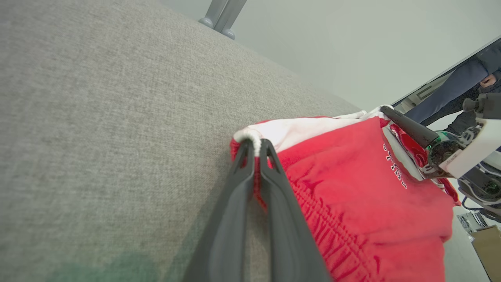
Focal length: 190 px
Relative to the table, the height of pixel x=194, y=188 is 0.00 m.
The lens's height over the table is 0.10 m.
